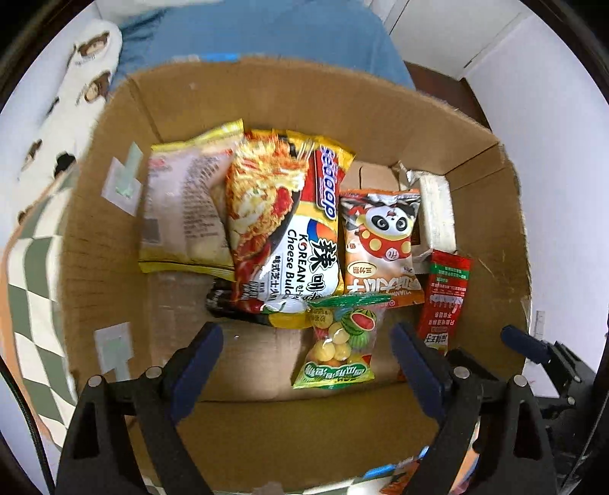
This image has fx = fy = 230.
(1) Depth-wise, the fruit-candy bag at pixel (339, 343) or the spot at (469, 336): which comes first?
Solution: the fruit-candy bag at pixel (339, 343)
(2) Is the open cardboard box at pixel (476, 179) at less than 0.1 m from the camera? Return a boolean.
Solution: false
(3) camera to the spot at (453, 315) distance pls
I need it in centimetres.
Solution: approximately 20.5 cm
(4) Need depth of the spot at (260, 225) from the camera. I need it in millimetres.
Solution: approximately 159 mm
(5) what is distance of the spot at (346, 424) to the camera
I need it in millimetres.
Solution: approximately 143 mm
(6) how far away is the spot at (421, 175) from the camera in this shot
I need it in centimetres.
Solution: approximately 20.8 cm
